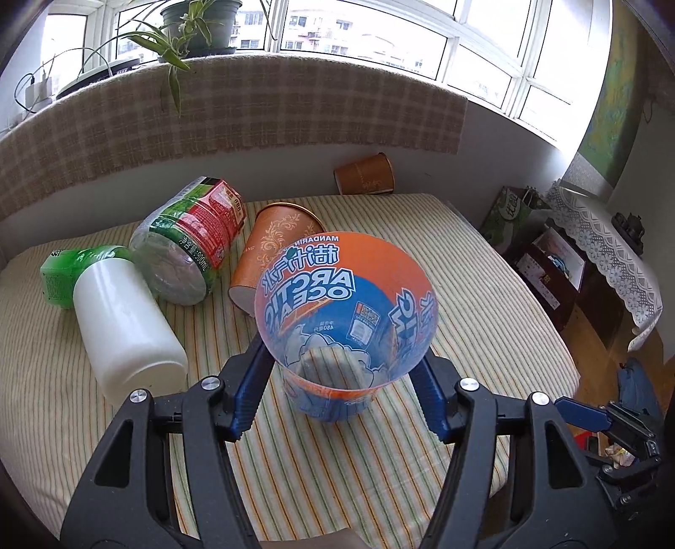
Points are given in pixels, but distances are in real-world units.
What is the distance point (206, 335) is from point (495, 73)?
1935 mm

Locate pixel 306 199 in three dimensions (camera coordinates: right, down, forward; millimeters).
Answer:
(-45, -97, 355)

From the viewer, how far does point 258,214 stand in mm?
229

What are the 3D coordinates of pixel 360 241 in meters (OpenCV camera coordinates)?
(0.010, -0.012, 0.112)

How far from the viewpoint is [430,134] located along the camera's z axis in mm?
402

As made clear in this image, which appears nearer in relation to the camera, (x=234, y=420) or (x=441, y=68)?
(x=234, y=420)

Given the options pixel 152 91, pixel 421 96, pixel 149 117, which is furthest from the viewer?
pixel 421 96

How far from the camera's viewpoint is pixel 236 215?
22.4 cm

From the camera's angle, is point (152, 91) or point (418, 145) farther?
point (418, 145)

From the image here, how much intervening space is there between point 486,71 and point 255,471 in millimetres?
1903

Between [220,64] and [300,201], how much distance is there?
0.22 m

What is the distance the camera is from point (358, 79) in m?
0.29

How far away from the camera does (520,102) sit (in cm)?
120.0

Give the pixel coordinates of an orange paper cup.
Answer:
(274, 249)

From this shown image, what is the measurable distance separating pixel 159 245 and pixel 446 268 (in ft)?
1.00

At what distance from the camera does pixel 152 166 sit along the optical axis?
0.873 feet

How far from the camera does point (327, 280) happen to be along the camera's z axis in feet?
0.40

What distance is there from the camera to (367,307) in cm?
12.8

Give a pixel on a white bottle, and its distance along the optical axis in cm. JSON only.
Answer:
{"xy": [127, 325], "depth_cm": 11.4}
